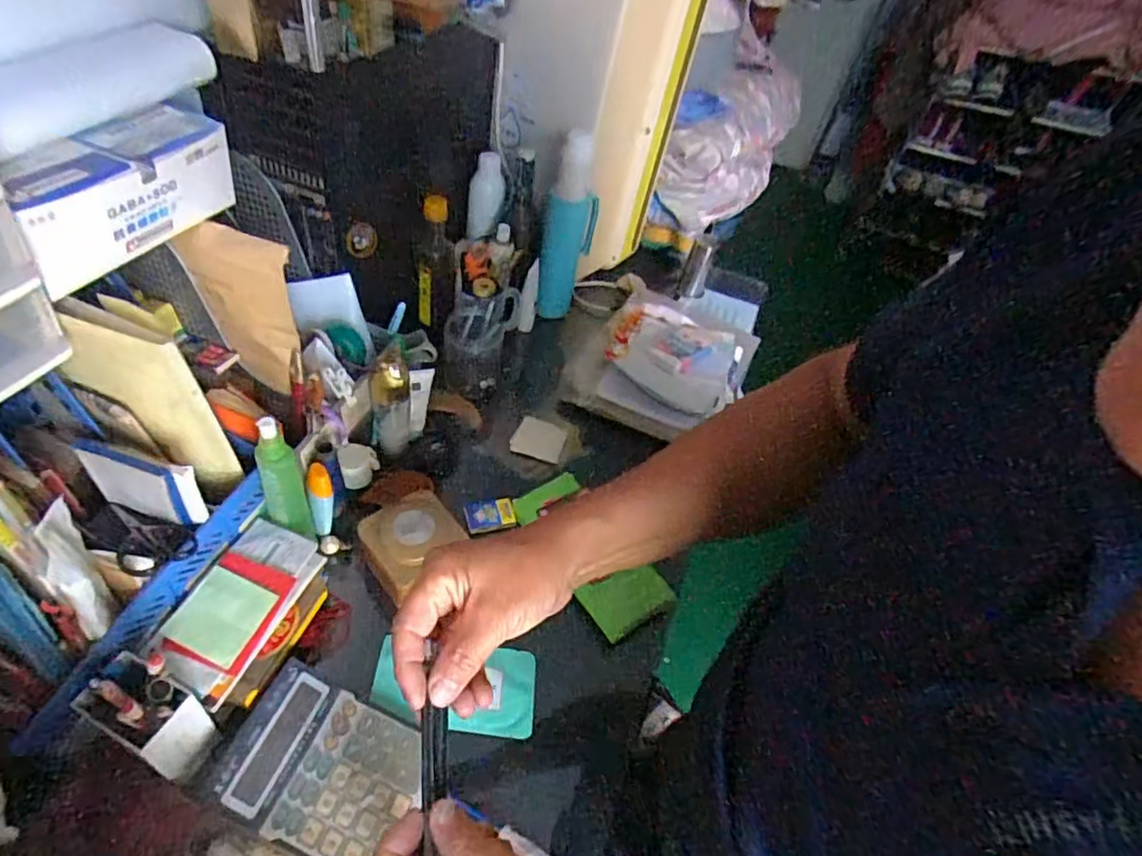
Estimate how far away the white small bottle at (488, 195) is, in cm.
96.2
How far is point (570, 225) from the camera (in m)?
0.923
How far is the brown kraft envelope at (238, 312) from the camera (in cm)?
65.9
